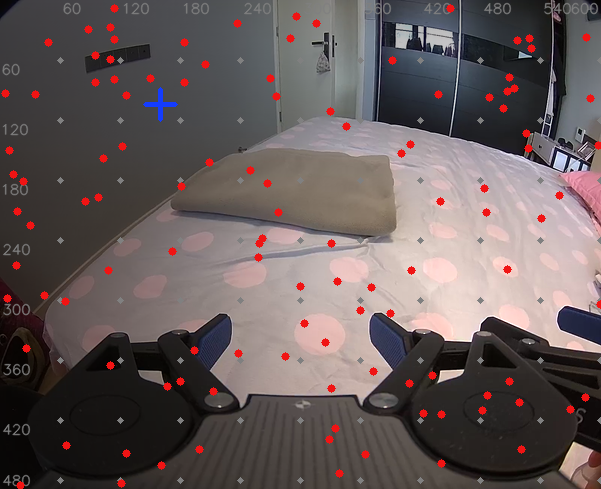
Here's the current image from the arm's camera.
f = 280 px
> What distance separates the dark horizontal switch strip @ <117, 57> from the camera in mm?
952 mm
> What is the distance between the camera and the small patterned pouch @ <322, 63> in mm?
1852 mm
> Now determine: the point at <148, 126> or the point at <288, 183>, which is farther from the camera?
the point at <148, 126>
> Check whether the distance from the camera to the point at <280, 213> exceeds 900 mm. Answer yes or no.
no
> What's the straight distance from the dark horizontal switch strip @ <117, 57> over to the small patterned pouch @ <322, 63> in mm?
1514 mm
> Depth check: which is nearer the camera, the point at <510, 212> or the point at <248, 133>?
the point at <510, 212>
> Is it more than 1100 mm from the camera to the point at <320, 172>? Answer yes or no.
no
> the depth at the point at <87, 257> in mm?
1197 mm
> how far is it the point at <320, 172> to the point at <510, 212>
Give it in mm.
610 mm
